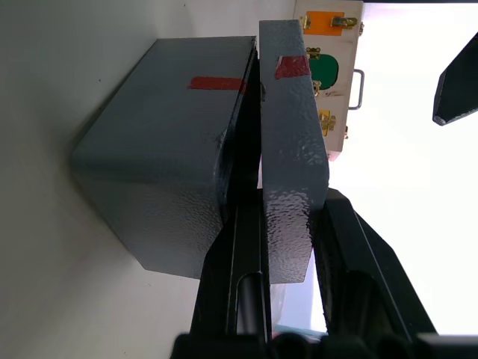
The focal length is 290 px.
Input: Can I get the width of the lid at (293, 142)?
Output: Just about 1.6cm.
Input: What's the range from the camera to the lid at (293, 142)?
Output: 7.4cm, roughly.
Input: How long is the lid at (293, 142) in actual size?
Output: About 9.9cm.
